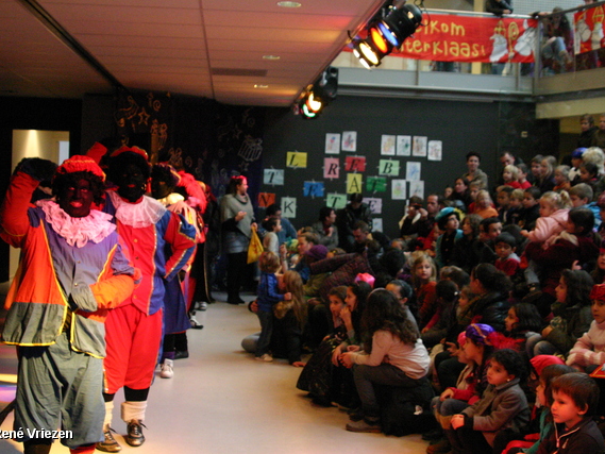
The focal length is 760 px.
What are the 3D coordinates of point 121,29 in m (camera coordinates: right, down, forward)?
(-1.37, -1.50, 5.76)

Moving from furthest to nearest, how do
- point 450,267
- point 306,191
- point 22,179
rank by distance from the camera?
1. point 306,191
2. point 450,267
3. point 22,179

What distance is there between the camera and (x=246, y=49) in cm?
649

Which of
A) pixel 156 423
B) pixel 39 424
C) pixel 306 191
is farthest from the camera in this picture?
pixel 306 191

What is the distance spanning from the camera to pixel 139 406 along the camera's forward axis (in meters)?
4.42

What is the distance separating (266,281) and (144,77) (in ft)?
9.15

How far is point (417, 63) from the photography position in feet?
37.5

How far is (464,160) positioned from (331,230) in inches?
107

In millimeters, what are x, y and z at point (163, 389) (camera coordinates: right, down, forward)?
(-1064, 1243, 5801)

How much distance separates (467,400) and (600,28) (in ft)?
23.1

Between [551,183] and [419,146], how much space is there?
3293 millimetres

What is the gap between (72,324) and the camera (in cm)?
331

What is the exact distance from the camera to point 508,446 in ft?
12.3

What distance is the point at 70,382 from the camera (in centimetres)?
331

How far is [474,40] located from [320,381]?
7054 mm

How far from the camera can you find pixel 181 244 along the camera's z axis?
452 centimetres

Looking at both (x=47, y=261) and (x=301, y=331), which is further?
(x=301, y=331)

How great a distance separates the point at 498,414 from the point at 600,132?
19.3 ft

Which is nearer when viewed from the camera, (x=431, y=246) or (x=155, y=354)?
(x=155, y=354)

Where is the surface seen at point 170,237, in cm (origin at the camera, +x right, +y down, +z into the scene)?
(-78, 6, 449)

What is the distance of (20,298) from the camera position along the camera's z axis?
324 centimetres

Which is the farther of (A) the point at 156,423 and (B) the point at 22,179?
(A) the point at 156,423

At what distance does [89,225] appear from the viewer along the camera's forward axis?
3436mm
